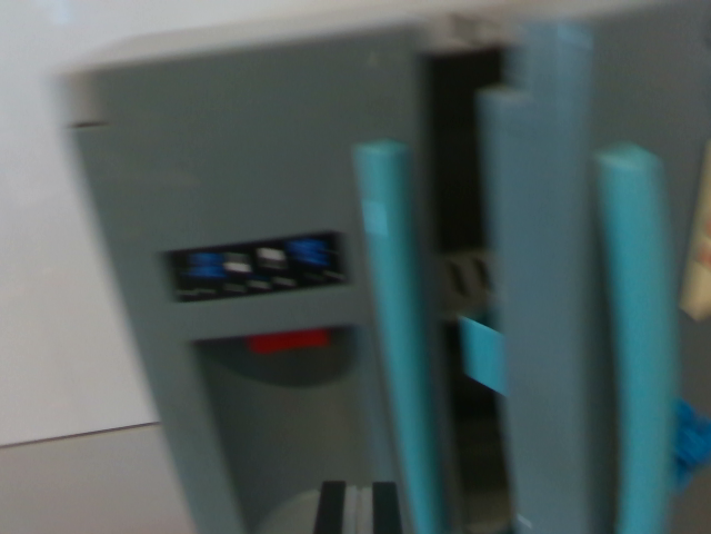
Is the button panel less than 10 cm from the camera? -> No.
Please report the distance between the lens and the point at 64,219. -> 56.4 cm.
At which pixel can you see any fridge door, and how far away, in cm? -> 544,278, 27.0 cm
